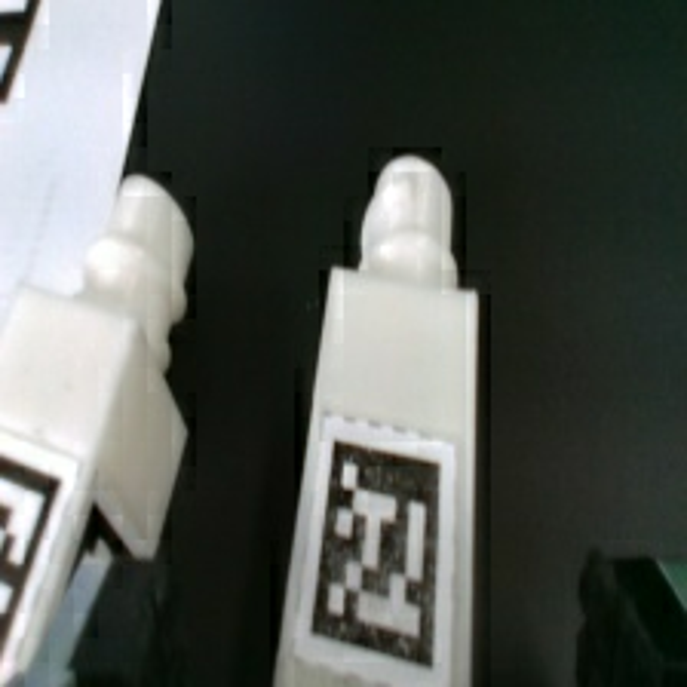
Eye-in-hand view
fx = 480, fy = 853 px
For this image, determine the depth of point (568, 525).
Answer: 11.3 centimetres
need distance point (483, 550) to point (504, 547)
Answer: 0.5 centimetres
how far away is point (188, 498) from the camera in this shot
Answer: 12.1 centimetres
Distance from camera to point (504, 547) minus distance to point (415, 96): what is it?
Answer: -4.9 centimetres
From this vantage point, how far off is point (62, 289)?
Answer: 14.4 centimetres
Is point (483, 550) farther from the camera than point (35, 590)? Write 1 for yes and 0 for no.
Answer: 1
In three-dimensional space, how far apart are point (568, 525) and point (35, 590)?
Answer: 10.9 centimetres
